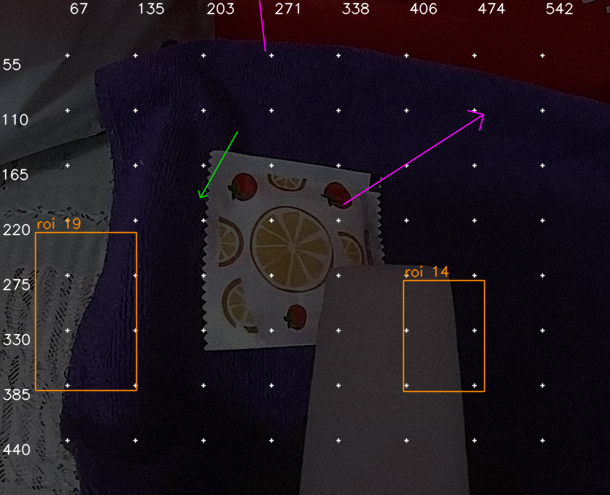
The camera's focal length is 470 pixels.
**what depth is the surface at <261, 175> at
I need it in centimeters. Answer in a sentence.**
The distance between the lens and the surface at <261, 175> is 15.6 cm.

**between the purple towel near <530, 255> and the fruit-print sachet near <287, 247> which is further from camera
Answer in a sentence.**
Between the purple towel near <530, 255> and the fruit-print sachet near <287, 247>, the object deeper in the scene is the purple towel.

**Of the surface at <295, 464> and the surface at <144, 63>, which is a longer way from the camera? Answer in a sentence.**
Of the surface at <295, 464> and the surface at <144, 63>, the one farther from the camera is the surface at <144, 63>.

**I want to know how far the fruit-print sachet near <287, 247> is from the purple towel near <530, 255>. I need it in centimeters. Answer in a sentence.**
The segment joining the fruit-print sachet near <287, 247> and the purple towel near <530, 255> has a length of 9.6 cm.

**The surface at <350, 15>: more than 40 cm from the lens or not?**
No.

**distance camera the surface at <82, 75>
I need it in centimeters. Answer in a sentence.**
The surface at <82, 75> sits 15.3 cm from the camera.

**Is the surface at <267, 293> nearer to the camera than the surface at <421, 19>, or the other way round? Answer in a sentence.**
Between the surface at <421, 19> and the surface at <267, 293>, the one that comes first in depth is the surface at <267, 293>.

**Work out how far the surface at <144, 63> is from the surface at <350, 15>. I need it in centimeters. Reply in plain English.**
Straight-line distance, the surface at <144, 63> to the surface at <350, 15>: 8.1 cm.

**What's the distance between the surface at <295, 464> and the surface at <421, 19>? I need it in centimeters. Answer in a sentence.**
Going straight from the surface at <295, 464> to the surface at <421, 19> covers 16.5 cm.

